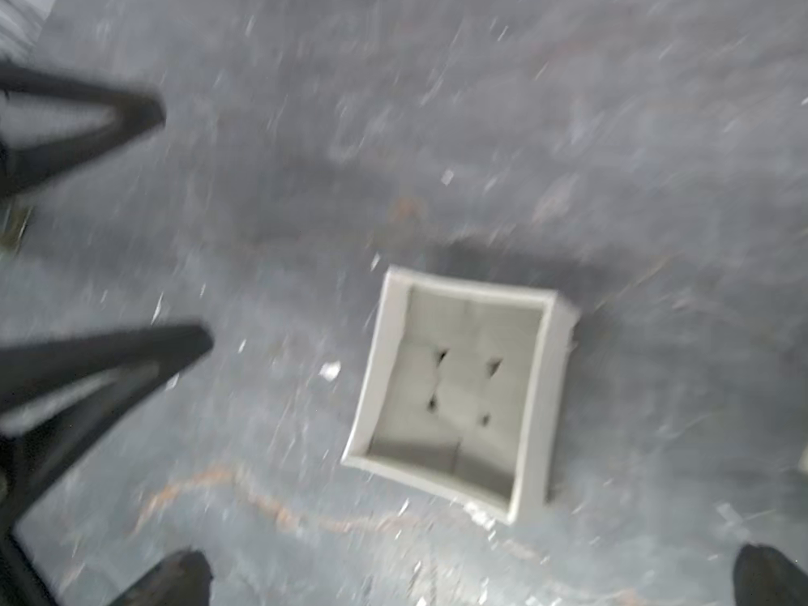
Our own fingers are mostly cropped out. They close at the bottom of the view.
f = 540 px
Can you tell me the distance from the gripper's fingers to the white box at pixel 471,343?
13 centimetres
